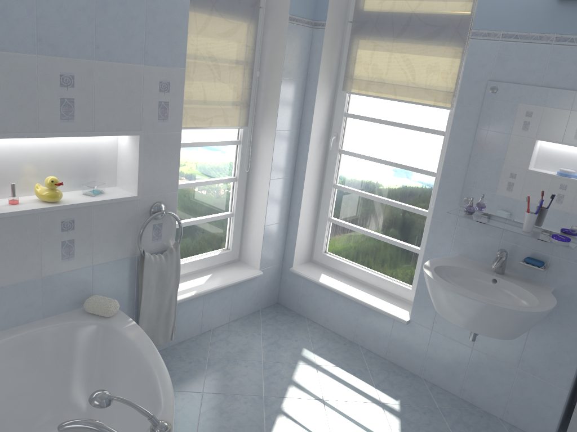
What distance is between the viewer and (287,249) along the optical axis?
370 centimetres

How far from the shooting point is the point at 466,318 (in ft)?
7.75

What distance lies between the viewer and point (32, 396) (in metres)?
2.27

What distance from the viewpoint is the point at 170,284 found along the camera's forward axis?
2.85 metres

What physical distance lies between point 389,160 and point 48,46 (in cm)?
208

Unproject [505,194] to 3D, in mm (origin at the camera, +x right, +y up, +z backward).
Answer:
(1138, 114, -2625)

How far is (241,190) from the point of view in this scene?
11.4ft

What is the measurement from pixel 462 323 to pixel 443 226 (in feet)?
2.17

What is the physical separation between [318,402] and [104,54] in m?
2.09

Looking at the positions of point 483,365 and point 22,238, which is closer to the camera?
point 22,238

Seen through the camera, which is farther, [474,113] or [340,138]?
[340,138]

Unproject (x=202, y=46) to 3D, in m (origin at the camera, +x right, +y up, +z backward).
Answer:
(-0.49, 0.97, -2.86)

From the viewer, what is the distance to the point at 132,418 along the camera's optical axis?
2.18m

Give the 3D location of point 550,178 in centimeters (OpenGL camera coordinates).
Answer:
(130, 19, -247)

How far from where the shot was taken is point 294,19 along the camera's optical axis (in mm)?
3118

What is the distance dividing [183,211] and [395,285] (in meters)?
1.48

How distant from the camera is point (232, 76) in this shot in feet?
10.1

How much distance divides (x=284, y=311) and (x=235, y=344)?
2.00 ft

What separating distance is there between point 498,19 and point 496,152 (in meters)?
0.67

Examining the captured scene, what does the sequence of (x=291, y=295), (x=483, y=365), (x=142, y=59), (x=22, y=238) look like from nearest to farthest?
(x=22, y=238), (x=142, y=59), (x=483, y=365), (x=291, y=295)

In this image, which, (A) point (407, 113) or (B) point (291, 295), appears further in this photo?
(B) point (291, 295)

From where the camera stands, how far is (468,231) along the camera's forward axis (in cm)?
279

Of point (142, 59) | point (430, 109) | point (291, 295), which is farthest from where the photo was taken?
point (291, 295)
